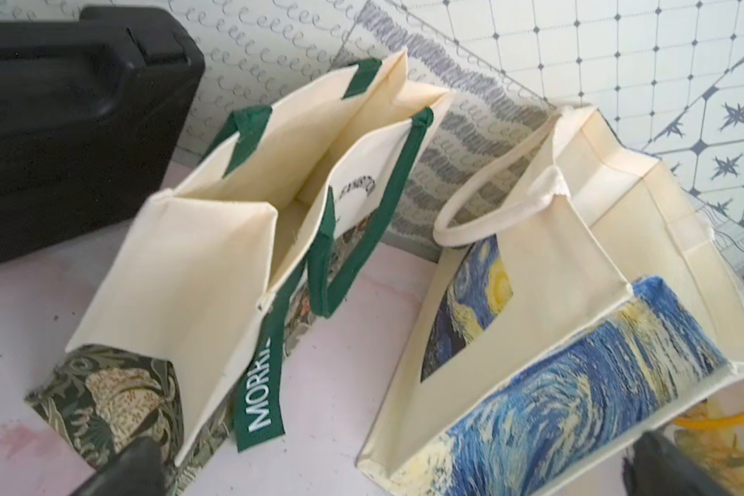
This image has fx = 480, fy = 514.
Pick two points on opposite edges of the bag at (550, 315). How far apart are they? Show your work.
Actual span ≈ 40.1 cm
Edge pixels: (368, 439), (696, 216)
Span in the image = √((696 - 368)² + (439 - 216)²) = 397 px
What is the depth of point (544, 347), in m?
0.34
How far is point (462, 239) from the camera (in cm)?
43.3
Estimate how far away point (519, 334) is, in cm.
37.0
